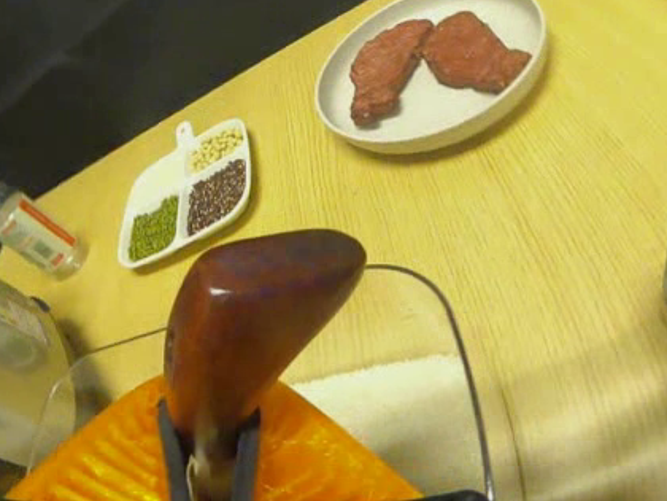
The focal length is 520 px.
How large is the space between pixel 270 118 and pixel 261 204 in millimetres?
135

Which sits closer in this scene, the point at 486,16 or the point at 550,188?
the point at 550,188

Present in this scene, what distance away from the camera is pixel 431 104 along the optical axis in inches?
15.43

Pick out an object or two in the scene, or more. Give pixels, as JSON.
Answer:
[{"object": "rice tray", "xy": [466, 401]}]

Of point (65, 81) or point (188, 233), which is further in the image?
point (65, 81)

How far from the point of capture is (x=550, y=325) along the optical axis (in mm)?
251

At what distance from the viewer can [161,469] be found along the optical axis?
9.7 centimetres

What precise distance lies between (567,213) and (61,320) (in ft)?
1.582

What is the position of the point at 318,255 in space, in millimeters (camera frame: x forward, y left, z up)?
(91, 3, -1)

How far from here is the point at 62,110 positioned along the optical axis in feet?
2.028

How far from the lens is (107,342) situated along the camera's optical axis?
1.385 feet

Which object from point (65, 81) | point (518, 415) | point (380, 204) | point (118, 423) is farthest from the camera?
point (65, 81)

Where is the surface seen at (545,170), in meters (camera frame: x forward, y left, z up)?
(0.306, -0.139, 0.050)

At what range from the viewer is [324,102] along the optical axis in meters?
0.427

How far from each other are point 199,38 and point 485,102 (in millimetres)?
404

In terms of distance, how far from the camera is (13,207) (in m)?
0.436

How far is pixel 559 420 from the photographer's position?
219 millimetres

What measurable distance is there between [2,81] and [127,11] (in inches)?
8.72
